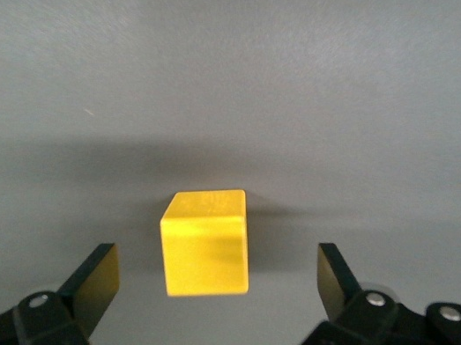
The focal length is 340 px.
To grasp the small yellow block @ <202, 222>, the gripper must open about 0.05 m.
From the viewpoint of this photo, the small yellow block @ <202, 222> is 0.18 m away.
